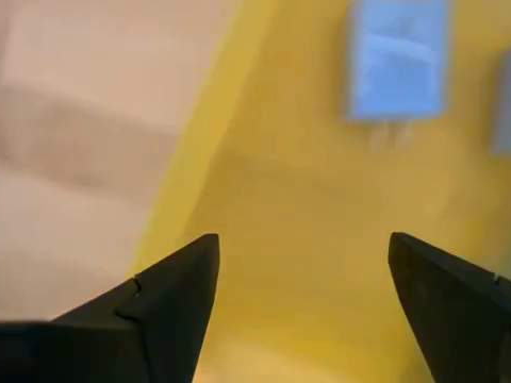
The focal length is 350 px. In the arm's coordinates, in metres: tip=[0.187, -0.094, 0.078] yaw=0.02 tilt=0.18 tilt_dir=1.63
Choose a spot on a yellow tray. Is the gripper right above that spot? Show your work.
Yellow tray: pixel (279, 182)
Spot straight below the gripper: (297, 195)
Error right in the picture ≈ -0.011 m
Error up in the picture ≈ 0.008 m
Picture right, in the arm's axes = (cos(yaw), sin(yaw)) = (cos(0.02), sin(0.02)) = (1.000, 0.020)
Picture up, in the arm's axes = (-sin(yaw), cos(yaw)) = (-0.020, 1.000)
Move = error right × picture right + error up × picture up = -0.011 × (1.000, 0.020) + 0.008 × (-0.020, 1.000) = (-0.011, 0.008) m
New position = tip + move = (0.187, -0.094) + (-0.011, 0.008) = (0.176, -0.086) m
Distance to move = √((-0.011)² + 0.008²) = 0.014 m
Lined up (within 0.02 m)? 0.014 < 0.02, so yes
